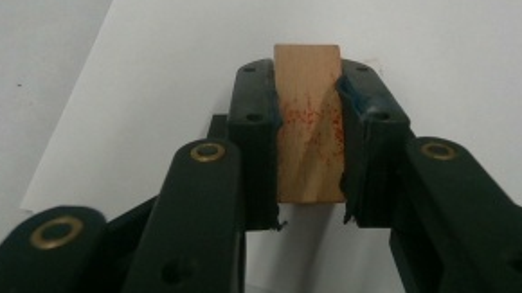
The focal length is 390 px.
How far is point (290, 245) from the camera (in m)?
0.102
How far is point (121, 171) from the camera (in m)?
0.105
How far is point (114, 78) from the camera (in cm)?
11.1
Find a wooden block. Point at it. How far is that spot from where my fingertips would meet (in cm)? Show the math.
Where the fingertips would meet: at (300, 103), depth ≈ 10.8 cm
Wooden block: at (306, 63), depth ≈ 9.7 cm
Ahead = object depth - fingertip depth = 9.7 - 10.8 = -1.1 cm
Right of the fingertips ≈ 0.1 cm
Down from the fingertips ≈ -1.0 cm
Distance = √(ahead² + right² + down²) = √((-1.1)² + 0.1² + (-1.0)²) = 1.5 cm
